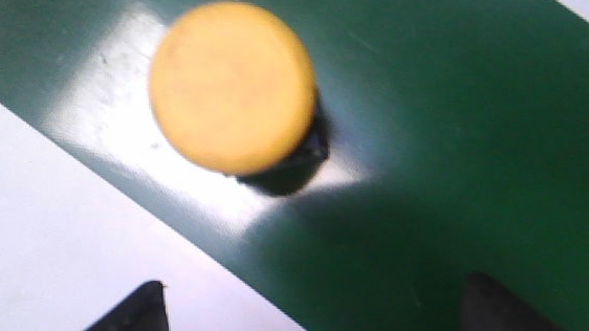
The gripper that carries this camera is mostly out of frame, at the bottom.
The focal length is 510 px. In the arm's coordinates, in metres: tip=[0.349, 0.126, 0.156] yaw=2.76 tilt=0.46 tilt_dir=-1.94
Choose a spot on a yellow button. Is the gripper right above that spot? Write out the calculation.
Yellow button: at (234, 88)
Going straight down, the gripper lands at: (326, 285)
Error right in the image ≈ -0.016 m
Error up in the image ≈ 0.046 m
Image right, in the arm's axes = (cos(yaw), sin(yaw)) = (cos(2.76), sin(2.76)) = (-0.928, 0.372)
Image up, in the arm's axes = (-sin(yaw), cos(yaw)) = (-0.372, -0.928)
Move = error right * image right + error up * image up = -0.016 * (-0.928, 0.372) + 0.046 * (-0.372, -0.928) = (-0.002, -0.049) m
Target = tip + move = (0.349, 0.126) + (-0.002, -0.049) = (0.347, 0.077) m
Length of the move = sqrt((-0.002)^2 + (-0.049)^2) = 0.049 m
Lined up (within 0.02 m)? 0.049 >= 0.02, so no
